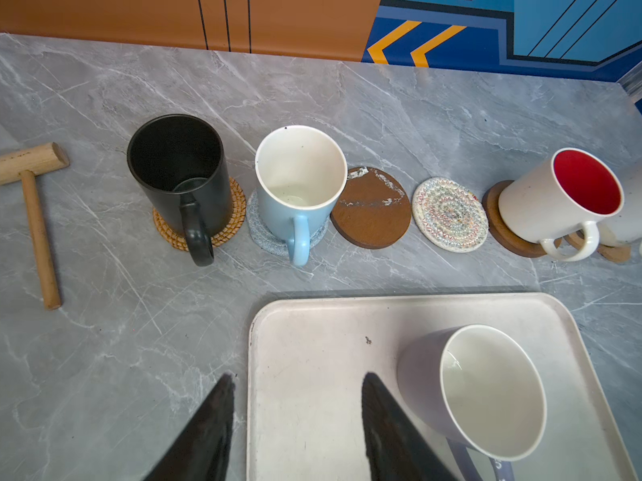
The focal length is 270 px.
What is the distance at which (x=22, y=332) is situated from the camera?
0.784 ft

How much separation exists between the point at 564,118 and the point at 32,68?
86.0cm

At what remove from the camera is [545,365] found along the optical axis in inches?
13.07

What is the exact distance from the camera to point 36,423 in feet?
0.719

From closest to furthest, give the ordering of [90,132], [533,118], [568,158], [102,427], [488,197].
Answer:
[102,427] → [90,132] → [568,158] → [488,197] → [533,118]

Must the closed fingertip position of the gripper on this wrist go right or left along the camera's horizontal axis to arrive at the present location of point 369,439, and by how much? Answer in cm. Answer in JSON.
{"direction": "right", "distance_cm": 2.4}

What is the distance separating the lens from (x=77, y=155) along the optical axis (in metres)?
0.313

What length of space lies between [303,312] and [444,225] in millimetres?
219

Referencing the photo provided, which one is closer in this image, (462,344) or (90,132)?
(462,344)

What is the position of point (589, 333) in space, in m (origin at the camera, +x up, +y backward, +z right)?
(-0.107, -0.364, 0.329)

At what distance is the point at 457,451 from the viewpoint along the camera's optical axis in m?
0.257

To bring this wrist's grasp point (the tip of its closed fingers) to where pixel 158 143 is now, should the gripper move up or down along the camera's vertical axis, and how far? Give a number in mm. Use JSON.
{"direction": "up", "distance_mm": 137}

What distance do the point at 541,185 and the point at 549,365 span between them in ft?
0.631

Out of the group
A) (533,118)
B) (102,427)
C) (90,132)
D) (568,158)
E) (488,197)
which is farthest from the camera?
(533,118)

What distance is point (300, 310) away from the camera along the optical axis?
0.297 m

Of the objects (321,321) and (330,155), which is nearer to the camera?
(330,155)

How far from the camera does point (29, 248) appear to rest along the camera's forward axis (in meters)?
0.265

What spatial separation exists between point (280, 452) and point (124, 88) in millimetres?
470

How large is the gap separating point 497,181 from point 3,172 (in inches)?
24.99

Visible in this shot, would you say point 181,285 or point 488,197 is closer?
point 181,285

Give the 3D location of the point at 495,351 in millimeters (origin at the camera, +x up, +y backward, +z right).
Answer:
(-92, -255, 153)

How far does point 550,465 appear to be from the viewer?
0.967ft

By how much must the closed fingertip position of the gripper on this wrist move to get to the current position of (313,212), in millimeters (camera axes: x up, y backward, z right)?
(72, -136, 1)

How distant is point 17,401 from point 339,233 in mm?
348

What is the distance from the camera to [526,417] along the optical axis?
23.1 cm

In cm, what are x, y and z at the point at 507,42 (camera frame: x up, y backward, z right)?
(33.9, -51.8, 33.8)

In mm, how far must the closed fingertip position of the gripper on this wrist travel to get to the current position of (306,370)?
198
